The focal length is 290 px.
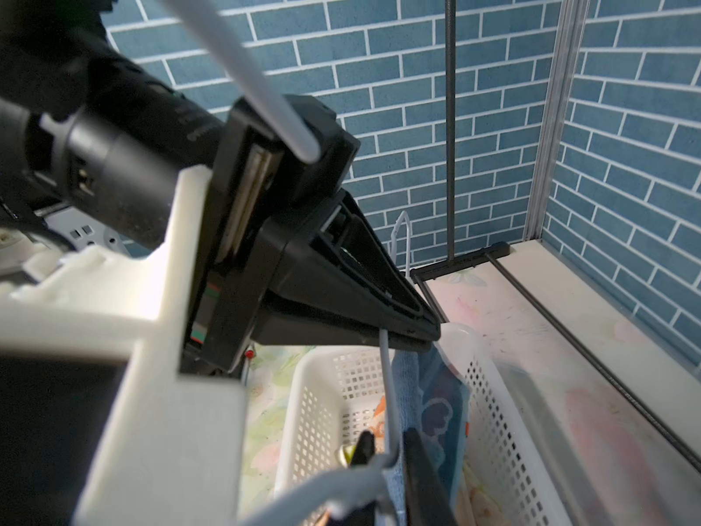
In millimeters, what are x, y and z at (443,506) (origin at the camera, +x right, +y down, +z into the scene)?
(20, 50, 61)

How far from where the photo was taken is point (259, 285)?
10.7cm

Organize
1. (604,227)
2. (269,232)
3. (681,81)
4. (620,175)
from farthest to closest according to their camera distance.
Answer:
(604,227)
(620,175)
(681,81)
(269,232)

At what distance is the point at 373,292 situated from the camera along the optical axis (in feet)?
0.38

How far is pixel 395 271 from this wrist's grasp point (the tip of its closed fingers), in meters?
0.07

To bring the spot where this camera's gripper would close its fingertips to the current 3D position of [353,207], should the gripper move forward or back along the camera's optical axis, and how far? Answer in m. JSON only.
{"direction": "forward", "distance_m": 0.049}

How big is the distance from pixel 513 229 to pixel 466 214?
154mm

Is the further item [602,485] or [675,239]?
[675,239]

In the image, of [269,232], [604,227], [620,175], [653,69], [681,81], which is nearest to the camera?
[269,232]

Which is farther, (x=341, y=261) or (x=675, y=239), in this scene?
(x=675, y=239)

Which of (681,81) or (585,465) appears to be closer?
(585,465)

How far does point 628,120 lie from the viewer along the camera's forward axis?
463 mm

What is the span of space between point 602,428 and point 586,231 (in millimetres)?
394

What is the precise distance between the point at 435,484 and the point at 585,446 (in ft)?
1.48

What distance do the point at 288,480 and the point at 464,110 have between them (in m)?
0.67

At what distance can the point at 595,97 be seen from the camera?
519 mm

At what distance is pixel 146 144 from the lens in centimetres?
9.9

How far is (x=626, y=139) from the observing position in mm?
471

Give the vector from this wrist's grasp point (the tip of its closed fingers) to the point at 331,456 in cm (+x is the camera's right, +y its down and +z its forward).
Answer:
(-3.5, 19.5, 31.1)

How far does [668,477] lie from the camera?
0.31 meters

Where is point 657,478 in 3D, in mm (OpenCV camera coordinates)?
(377, 246, 312)

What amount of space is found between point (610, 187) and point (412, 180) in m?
0.39

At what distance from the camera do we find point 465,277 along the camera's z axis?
0.66m

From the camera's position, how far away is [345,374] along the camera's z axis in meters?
0.45

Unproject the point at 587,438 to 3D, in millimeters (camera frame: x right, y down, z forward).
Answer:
(324, 224, 362)

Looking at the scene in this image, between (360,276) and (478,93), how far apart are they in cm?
63.8

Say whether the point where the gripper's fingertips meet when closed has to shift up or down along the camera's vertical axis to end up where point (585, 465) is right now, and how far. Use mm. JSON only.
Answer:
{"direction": "down", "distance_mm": 190}
